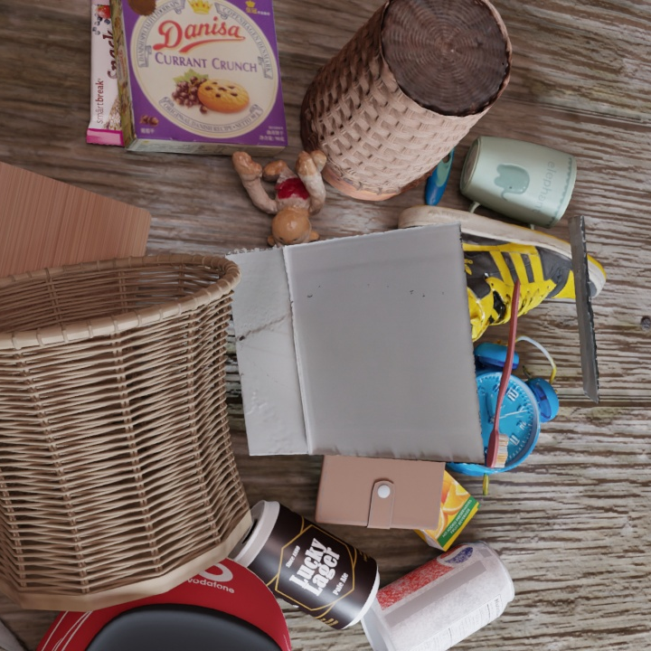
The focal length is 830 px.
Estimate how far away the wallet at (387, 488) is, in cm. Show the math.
Edge pixels: (318, 489), (441, 497)
Physical size ~ 11.5 cm
Size in the image = sqrt((441 - 318)**2 + (497 - 489)**2) = 123 px
Distance from the camera = focal length * physical size / size in the image = 830 * 11.5 / 123 = 77.6 cm
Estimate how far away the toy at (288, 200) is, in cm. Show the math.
Edge pixels: (231, 161), (326, 161)
Physical size ~ 8.9 cm
Size in the image = 326 - 231 = 95 px
Distance from the camera = focal length * physical size / size in the image = 830 * 8.9 / 95 = 77.8 cm
